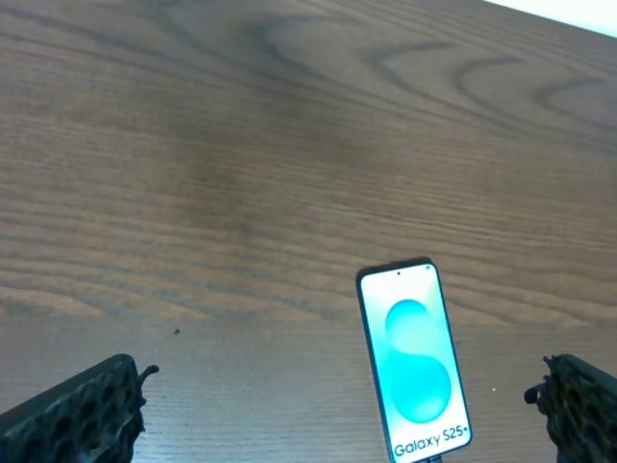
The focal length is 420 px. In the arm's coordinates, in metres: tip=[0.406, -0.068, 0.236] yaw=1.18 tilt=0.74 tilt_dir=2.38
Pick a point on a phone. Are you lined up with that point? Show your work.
Phone: at (422, 404)
Where the gripper would land if lowered straight down: (238, 342)
Gap right in the image ≈ 0.151 m
Gap up in the image ≈ -0.050 m
Image right, in the arm's axes = (cos(yaw), sin(yaw)) = (cos(1.18), sin(1.18)) = (0.381, 0.925)
Image up, in the arm's axes = (-sin(yaw), cos(yaw)) = (-0.925, 0.381)
Move = gap right * image right + gap up * image up = 0.151 * (0.381, 0.925) + (-0.050) * (-0.925, 0.381) = (0.104, 0.121) m
Goal = tip + move = (0.406, -0.068) + (0.104, 0.121) = (0.510, 0.053) m
Distance to move = sqrt(0.104^2 + 0.121^2) = 0.160 m
Lined up (within 0.02 m)? 0.160 >= 0.02, so no
